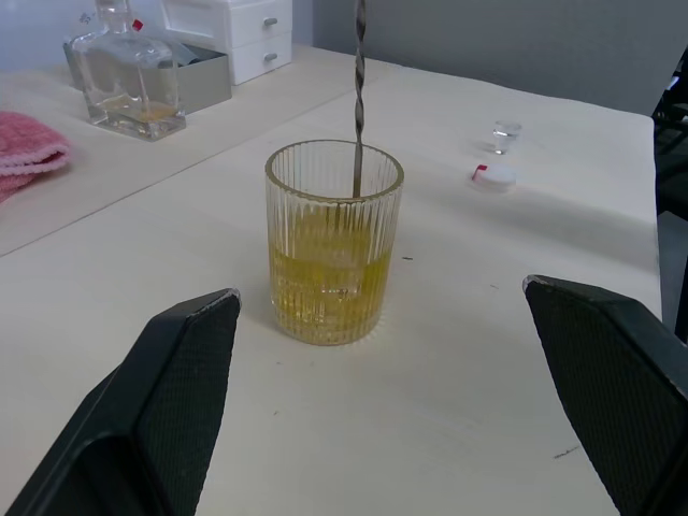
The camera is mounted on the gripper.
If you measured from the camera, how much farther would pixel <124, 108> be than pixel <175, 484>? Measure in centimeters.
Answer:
Approx. 35.7 cm.
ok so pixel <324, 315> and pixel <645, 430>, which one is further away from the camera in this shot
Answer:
Pixel <324, 315>.
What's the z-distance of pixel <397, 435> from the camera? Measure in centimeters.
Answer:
Approx. 19.7 cm.
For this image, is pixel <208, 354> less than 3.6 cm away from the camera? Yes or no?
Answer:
No.
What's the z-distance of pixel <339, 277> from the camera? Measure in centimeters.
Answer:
Approx. 21.3 cm.
